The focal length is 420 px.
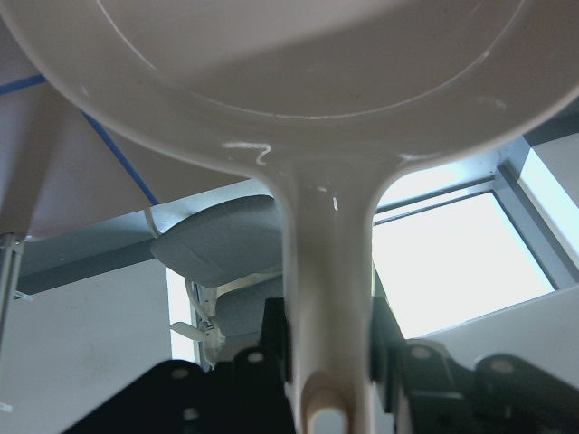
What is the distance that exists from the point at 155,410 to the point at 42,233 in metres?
0.670

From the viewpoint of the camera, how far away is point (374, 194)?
0.461 ft

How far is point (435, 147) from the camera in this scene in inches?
5.82

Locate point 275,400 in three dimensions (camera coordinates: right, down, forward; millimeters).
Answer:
(-5, 40, 91)

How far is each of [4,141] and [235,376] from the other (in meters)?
0.551

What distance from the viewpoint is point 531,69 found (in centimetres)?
15.7

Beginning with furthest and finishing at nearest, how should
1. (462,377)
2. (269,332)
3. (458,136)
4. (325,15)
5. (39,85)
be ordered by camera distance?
(39,85) > (325,15) > (458,136) > (269,332) > (462,377)

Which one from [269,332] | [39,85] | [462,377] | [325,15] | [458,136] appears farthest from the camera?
[39,85]

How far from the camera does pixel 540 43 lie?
0.159 m

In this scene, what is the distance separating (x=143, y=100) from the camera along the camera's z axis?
160 millimetres

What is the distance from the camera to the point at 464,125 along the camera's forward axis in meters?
0.156

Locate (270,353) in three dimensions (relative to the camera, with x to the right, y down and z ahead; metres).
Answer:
(-0.007, 0.035, 0.106)

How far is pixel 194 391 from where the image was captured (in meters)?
0.095

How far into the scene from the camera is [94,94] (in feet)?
0.468

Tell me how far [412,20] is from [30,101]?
0.467 meters

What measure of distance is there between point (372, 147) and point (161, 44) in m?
0.098

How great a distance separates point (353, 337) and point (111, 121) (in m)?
0.103

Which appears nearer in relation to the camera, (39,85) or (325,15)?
(325,15)

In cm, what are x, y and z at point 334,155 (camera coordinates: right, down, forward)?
(1.3, -2.1, 14.6)

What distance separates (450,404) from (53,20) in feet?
0.551

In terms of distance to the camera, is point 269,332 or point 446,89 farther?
point 446,89

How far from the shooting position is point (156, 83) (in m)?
0.176

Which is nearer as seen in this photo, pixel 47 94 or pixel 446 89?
pixel 446 89
